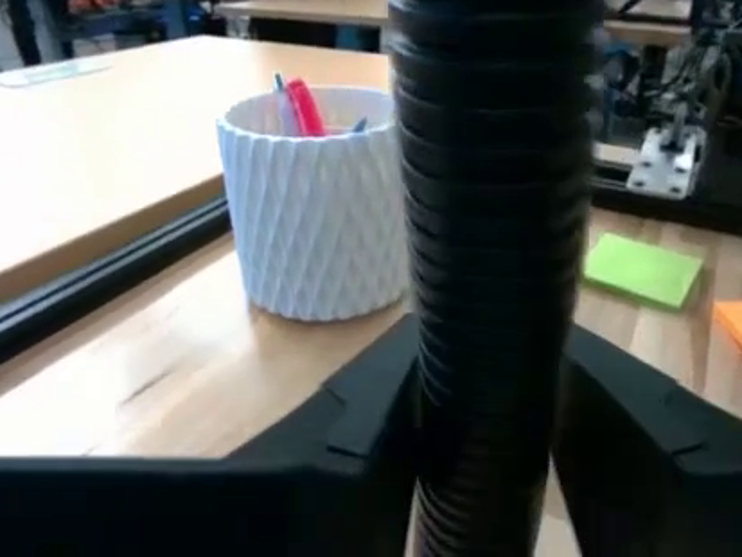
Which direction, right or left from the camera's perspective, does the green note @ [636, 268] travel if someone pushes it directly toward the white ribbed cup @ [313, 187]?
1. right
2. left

2

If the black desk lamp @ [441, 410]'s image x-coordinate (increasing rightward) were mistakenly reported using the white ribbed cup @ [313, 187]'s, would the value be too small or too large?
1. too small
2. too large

1

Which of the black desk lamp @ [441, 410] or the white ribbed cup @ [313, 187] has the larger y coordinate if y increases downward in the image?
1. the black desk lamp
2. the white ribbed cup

1

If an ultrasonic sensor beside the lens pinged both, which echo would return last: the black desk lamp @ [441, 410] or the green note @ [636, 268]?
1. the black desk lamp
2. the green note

2

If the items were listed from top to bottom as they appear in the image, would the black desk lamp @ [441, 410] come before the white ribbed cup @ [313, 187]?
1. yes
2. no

2

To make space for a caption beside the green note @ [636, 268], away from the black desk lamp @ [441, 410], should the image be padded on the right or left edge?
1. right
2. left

1

